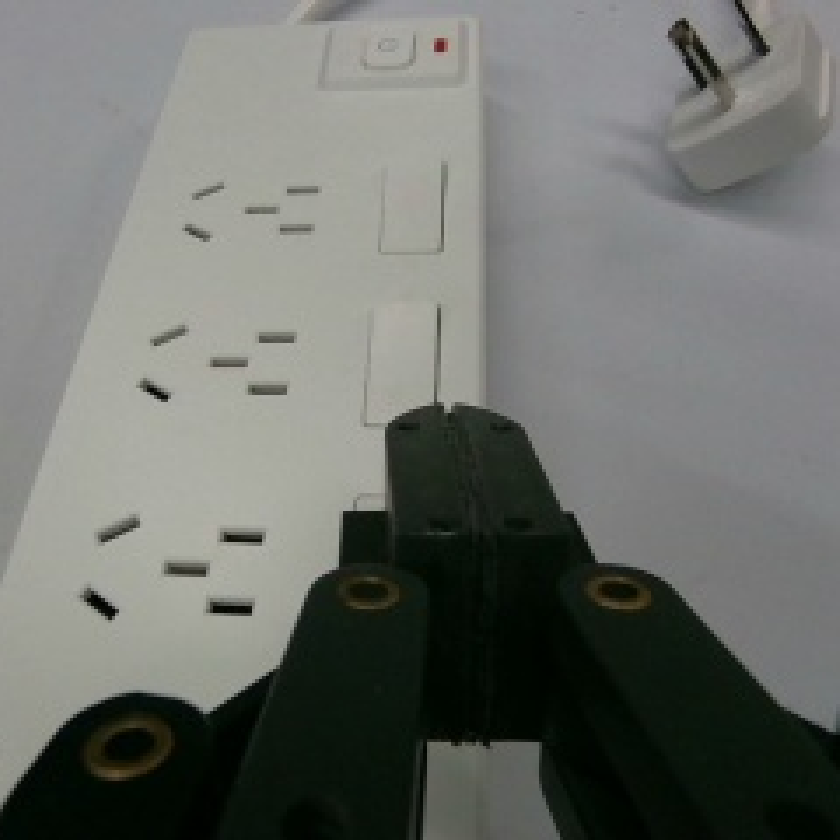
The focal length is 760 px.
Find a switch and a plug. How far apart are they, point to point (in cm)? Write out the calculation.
Switch: pixel (414, 176), depth ≈ 17.8 cm
Plug: pixel (754, 117), depth ≈ 17.5 cm
Gap across the image ≈ 8.0 cm
Depth gap = 17.8 - 17.5 = 0.3 cm
Total distance = sqrt(gap across the image^2 + depth gap^2) = sqrt(8.0^2 + 0.3^2) = 8.0 cm
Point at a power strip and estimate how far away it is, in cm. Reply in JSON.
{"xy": [285, 327], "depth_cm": 15.8}
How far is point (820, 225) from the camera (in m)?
0.191
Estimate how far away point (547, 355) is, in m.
0.178
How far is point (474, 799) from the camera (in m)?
0.087
